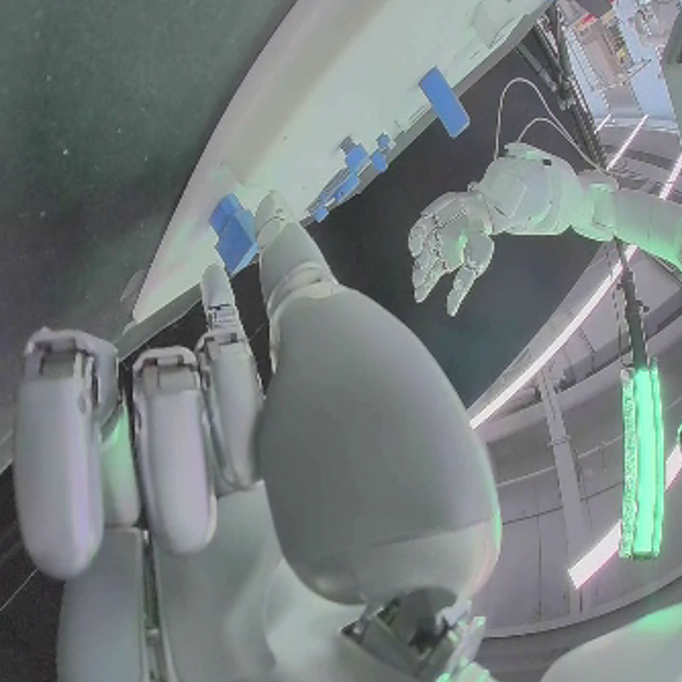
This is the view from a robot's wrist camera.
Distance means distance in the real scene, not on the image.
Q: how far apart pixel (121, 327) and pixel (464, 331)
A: roughly 1.400 m
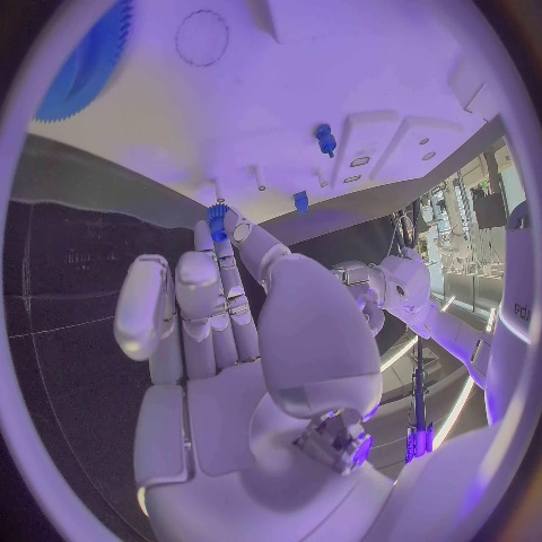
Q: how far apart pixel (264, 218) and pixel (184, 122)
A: roughly 0.226 m
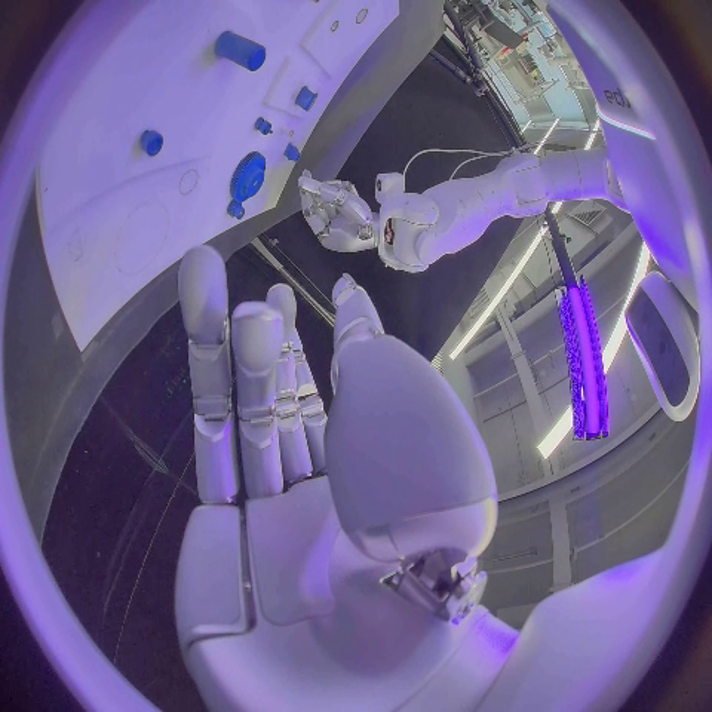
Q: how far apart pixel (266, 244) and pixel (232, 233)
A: roughly 0.603 m
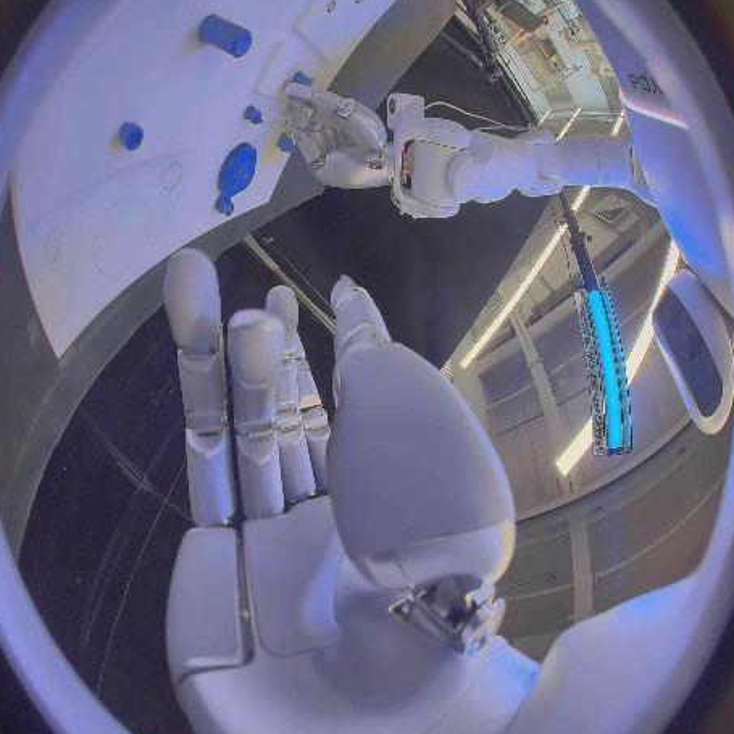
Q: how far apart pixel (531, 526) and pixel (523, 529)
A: roughly 0.071 m
